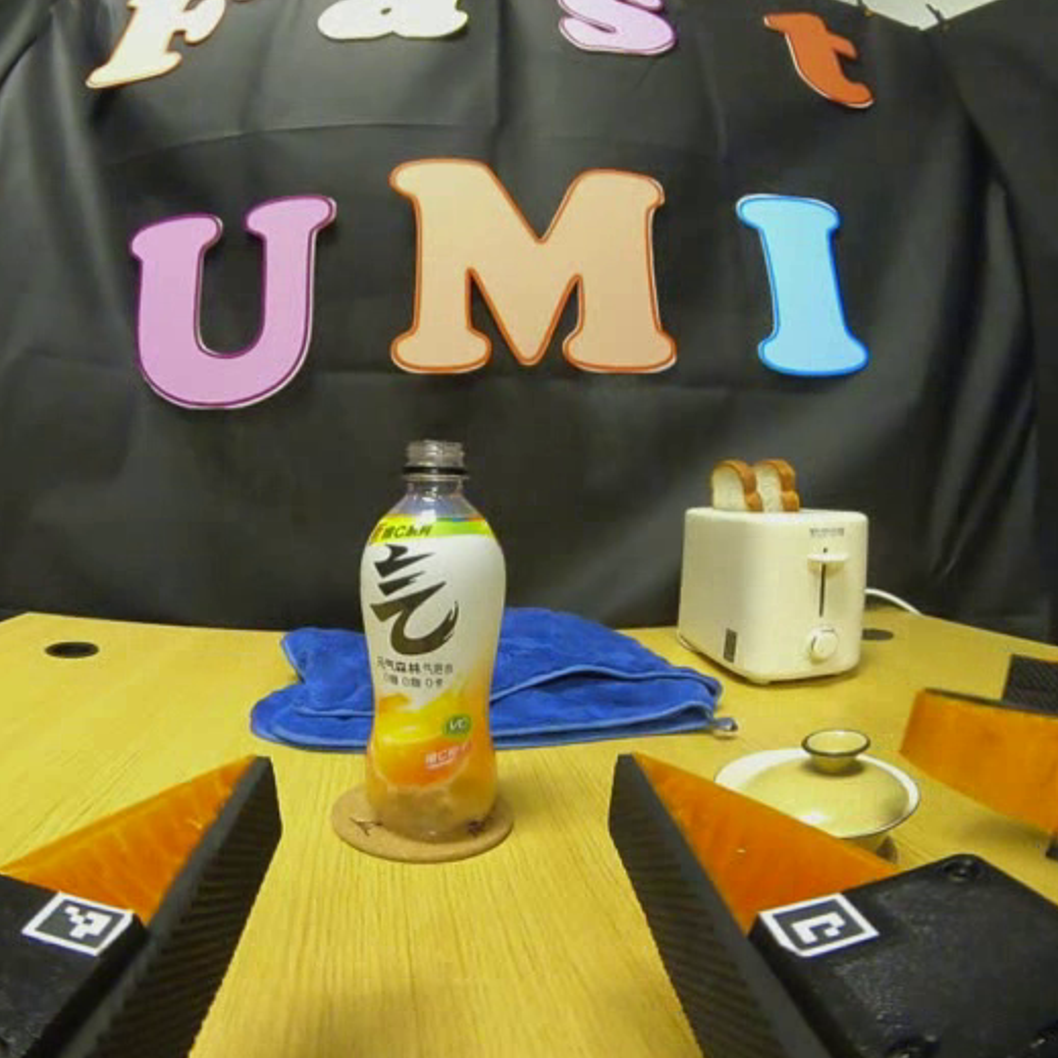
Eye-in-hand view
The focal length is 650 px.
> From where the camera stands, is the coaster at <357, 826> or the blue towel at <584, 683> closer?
the coaster
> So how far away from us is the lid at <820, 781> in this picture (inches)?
7.7 inches
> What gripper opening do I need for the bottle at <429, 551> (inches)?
2.0 inches
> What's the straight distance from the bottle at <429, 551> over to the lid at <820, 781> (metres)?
0.185 metres
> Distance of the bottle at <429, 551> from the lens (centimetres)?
23.9 centimetres
